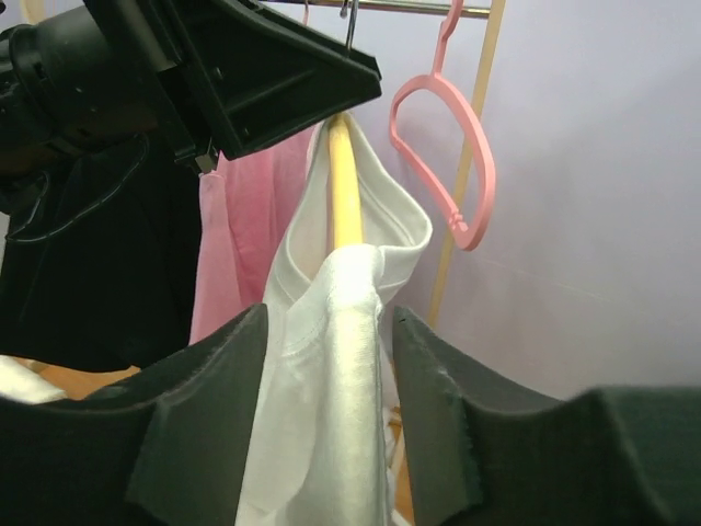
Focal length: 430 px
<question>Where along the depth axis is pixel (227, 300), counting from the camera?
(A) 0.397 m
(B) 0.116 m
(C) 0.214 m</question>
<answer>A</answer>
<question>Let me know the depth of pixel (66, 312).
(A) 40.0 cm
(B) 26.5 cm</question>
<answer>A</answer>
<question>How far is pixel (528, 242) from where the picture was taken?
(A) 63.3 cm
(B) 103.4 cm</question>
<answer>A</answer>
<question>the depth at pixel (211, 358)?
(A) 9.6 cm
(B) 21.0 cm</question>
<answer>A</answer>
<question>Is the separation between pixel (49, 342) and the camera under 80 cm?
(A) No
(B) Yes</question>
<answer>B</answer>
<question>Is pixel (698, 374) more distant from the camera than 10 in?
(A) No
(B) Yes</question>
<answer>B</answer>
